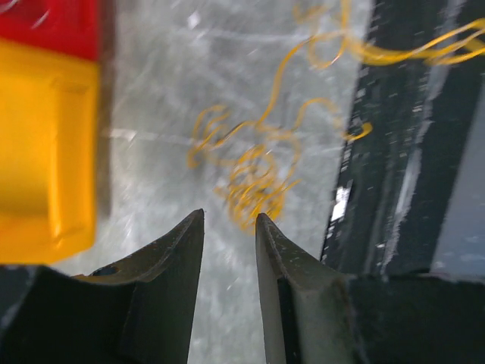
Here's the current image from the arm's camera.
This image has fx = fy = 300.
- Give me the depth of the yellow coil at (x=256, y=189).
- about 0.245 m
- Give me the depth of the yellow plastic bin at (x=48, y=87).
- about 0.160 m
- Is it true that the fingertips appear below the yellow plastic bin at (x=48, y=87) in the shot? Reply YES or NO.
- YES
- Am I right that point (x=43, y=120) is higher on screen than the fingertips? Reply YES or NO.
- YES
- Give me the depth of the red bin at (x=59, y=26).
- about 0.155 m
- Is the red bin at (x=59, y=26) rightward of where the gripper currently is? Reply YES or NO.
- NO
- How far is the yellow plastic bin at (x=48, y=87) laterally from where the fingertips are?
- 0.100 m left
